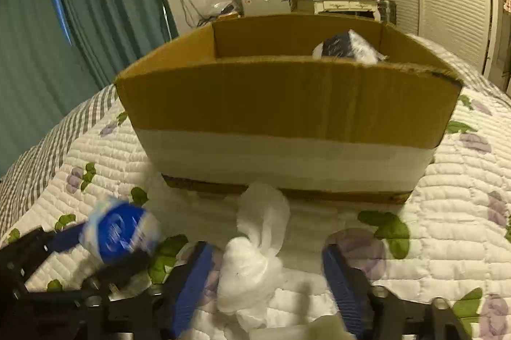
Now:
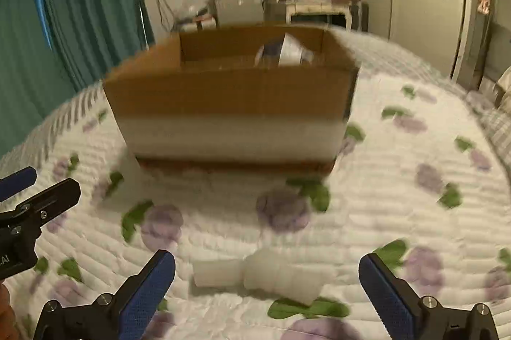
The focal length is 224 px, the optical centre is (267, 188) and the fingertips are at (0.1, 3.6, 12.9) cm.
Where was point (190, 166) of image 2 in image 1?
[234, 191]
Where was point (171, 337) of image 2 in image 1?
out of view
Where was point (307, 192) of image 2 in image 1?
[384, 234]
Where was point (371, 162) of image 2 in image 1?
[443, 191]
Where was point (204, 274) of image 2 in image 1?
out of view
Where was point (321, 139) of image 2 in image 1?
[402, 166]
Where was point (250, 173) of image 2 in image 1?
[311, 204]
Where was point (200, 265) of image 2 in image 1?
[257, 333]
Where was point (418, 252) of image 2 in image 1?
[491, 300]
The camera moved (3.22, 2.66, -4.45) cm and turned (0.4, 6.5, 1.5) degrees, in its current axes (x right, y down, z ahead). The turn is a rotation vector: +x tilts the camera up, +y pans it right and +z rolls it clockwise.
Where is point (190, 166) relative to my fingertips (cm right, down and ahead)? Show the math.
Same point in image 1: (234, 191)
Lens distortion: small
With the camera's turn undone = (234, 191) rotated by (-0.4, -6.5, -1.5) degrees = (208, 194)
Shift in y = 194 − 166 = 28 px
Pixels from centre = 194 − 188 = 6 px
Depth = (focal length × move down − pixels from centre × move ahead) ÷ shift = (224 × 2.66 − 6 × (-4.45)) ÷ 28 = (595.84 − (-26.7)) ÷ 28 = 622.54 ÷ 28 = 22.2 cm
Right of the camera ≈ -8.0 cm
Down from the camera ≈ -2.3 cm
Offset = (right, down, depth) − fingertips = (-8.0, -2.3, 22.2) − (0.1, 3.6, 12.9) = (-8.1, -5.9, 9.3) cm
Would closing now pinch that exact spot? no
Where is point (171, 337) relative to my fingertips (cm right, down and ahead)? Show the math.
Same point in image 1: out of view, so can't triangulate
Estimated depth ≈ 11.5 cm
Right of the camera ≈ -6.5 cm
Down from the camera ≈ 10.0 cm
Offset = (right, down, depth) − fingertips = (-6.5, 10.0, 11.5) − (0.1, 3.6, 12.9) = (-6.6, 6.4, -1.4) cm
Would closing now pinch that exact spot? no
